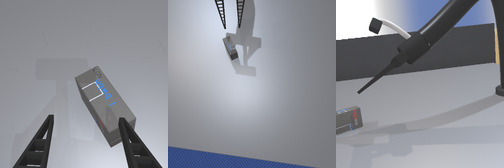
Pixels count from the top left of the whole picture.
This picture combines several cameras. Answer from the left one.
the spot at pixel (x=23, y=116) vs the box seen at (x=104, y=104), which is further away

The spot at pixel (x=23, y=116).

Who is nearer to the camera, the spot at pixel (x=25, y=36) or the spot at pixel (x=100, y=153)?

The spot at pixel (x=100, y=153).

I'm wondering how far the box seen at (x=104, y=104) is from the spot at pixel (x=26, y=116).

11.8 centimeters.

I'm trying to figure out how much farther back the spot at pixel (x=116, y=3) is than the spot at pixel (x=10, y=117). Any idea?

8.4 centimeters.

please estimate depth for the spot at pixel (x=153, y=57)

29.2 centimeters.

Estimate the camera's range to the spot at pixel (x=26, y=116).

27.3 centimeters.

The spot at pixel (x=23, y=116) is how far from the spot at pixel (x=116, y=3)?

24.1 centimeters.

